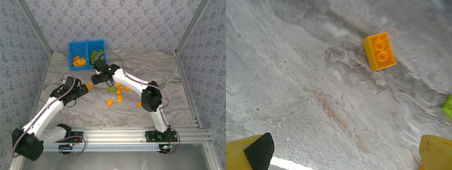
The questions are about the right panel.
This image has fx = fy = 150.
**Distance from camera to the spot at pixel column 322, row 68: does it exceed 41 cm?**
No.

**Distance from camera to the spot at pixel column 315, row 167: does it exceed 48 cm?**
No.

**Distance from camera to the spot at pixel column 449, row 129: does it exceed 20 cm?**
Yes.

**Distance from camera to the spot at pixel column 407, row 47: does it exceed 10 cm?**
Yes.

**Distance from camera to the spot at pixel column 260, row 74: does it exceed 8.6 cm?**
Yes.

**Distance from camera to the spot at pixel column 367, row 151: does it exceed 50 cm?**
No.

